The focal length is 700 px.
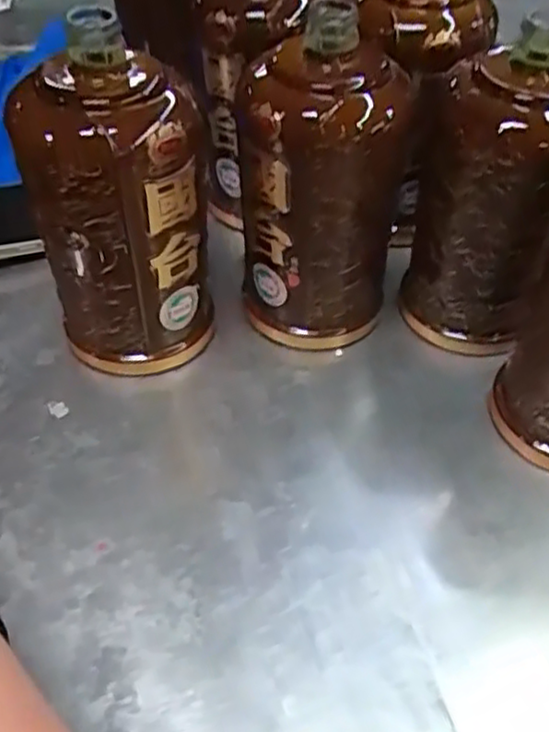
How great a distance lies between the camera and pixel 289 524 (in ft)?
1.163

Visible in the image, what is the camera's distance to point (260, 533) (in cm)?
35.0

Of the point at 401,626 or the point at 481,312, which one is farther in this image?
the point at 481,312

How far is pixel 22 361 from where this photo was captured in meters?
0.429

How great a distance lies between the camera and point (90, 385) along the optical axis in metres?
0.421

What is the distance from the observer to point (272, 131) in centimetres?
35.3

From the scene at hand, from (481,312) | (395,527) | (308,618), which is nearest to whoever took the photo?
(308,618)

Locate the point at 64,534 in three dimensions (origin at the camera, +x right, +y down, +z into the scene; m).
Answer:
(-0.104, 0.084, 0.349)

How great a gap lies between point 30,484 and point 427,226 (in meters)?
0.262

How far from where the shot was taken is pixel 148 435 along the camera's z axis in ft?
1.307

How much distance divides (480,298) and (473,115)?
10.3 cm

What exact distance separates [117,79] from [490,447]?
0.271 meters

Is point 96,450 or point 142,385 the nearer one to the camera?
point 96,450

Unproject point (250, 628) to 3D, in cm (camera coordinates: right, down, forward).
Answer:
(-1.1, 12.0, 31.6)

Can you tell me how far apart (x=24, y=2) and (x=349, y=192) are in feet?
2.045

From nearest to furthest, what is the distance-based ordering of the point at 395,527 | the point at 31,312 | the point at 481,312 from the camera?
the point at 395,527
the point at 481,312
the point at 31,312

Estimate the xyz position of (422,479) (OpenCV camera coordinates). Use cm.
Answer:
(8.1, 6.2, 37.8)

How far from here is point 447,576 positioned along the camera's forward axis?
1.098ft

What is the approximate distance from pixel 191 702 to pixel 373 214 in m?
0.261

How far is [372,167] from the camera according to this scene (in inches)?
14.33

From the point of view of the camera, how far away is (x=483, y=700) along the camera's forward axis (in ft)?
0.968

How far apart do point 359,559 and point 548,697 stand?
104 millimetres

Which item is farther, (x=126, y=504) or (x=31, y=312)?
(x=31, y=312)
